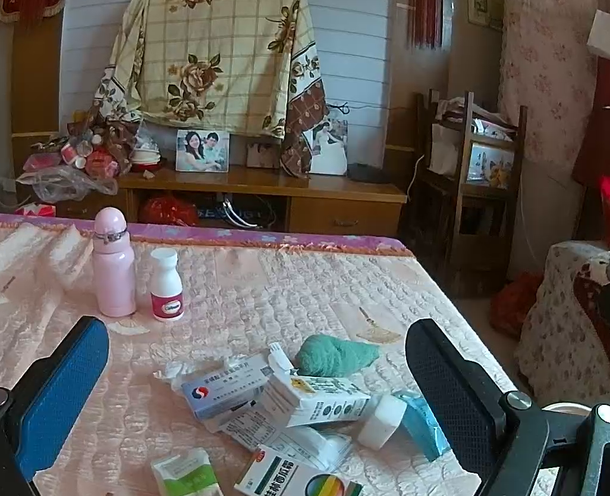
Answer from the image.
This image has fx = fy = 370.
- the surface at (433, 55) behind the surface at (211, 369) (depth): 4.3 ft.
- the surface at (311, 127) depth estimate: 5.2 ft.
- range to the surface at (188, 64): 4.8 ft.
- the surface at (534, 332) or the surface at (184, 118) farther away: The surface at (184, 118).
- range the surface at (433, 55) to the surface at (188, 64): 4.2 ft.
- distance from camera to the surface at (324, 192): 5.2 ft.
